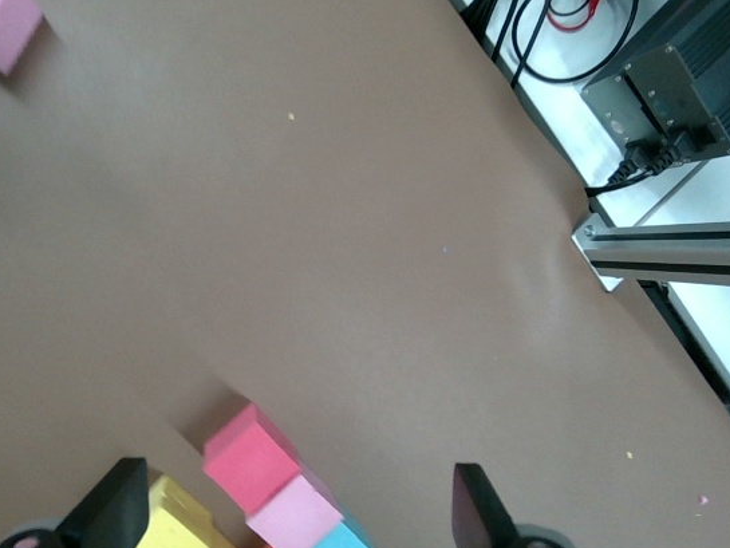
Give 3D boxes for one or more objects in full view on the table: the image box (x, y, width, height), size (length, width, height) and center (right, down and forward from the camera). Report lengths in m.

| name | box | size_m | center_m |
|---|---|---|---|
| hot pink cube | [204, 403, 96, 113] | [0.067, 0.066, 0.061] | [-0.102, 0.158, 0.456] |

